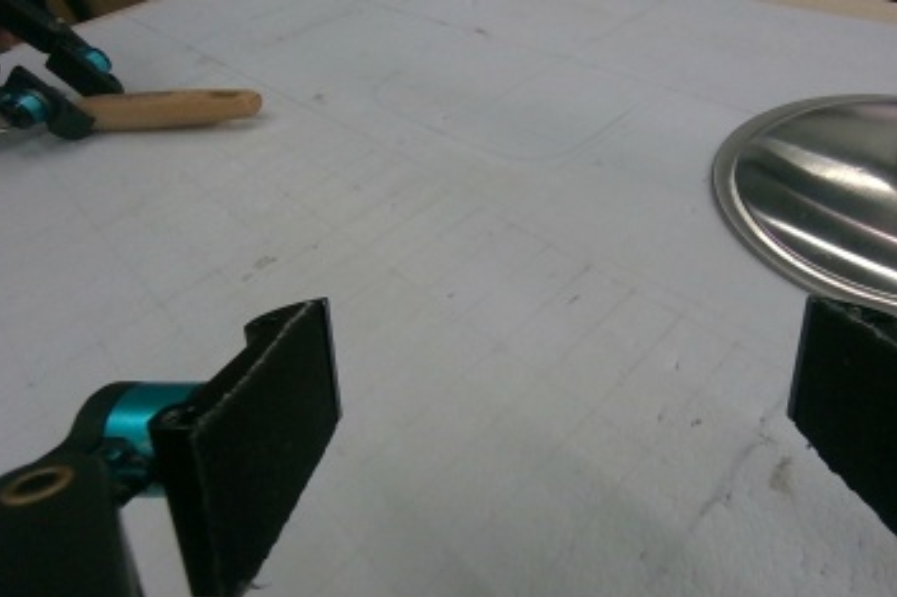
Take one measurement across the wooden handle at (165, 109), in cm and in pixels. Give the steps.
Real size ≈ 9.8 cm
Edges: (93, 114), (260, 103)
Size in pixels = √((260 − 93)² + (114 − 103)²) = 167 px
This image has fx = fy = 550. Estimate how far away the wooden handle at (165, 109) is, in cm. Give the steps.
Depth = focal length × real size / size in pixels = 550 × 9.8 / 167 = 32.3 cm
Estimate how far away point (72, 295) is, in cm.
22.8
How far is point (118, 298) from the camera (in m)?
0.223
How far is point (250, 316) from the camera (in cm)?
20.8
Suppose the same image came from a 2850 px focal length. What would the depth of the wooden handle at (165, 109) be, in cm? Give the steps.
Depth = focal length × real size / size in pixels = 2850 × 9.8 / 167 = 167.2 cm
